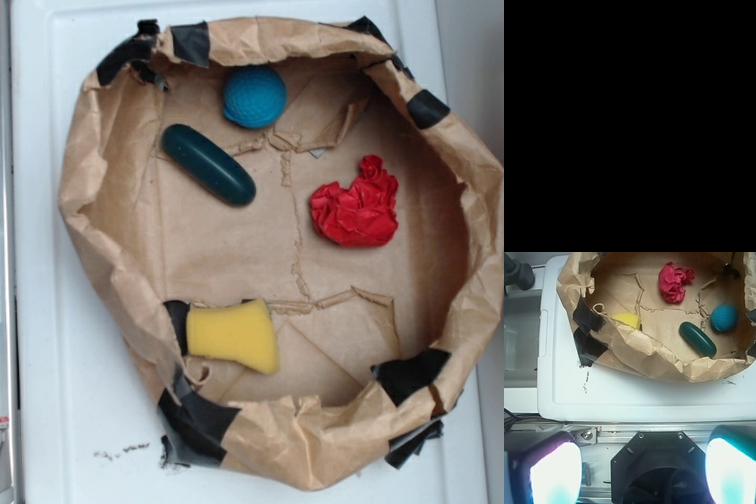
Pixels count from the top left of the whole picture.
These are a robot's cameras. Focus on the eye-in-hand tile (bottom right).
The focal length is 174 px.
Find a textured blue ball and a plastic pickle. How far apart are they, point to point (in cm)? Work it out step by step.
Textured blue ball: pixel (724, 317), depth ≈ 25.7 cm
Plastic pickle: pixel (698, 339), depth ≈ 26.5 cm
Gap across the image ≈ 5.0 cm
Depth gap = 26.5 - 25.7 = 0.8 cm
Total distance = √(gap across the image² + depth gap²) = √(5.0² + 0.8²) = 5.1 cm
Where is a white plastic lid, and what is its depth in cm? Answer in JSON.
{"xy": [657, 396], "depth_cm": 28.4}
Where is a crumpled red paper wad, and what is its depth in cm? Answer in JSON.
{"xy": [674, 281], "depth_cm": 25.1}
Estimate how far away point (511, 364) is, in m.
0.300
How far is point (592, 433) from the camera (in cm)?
28.0
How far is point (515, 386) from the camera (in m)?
0.296
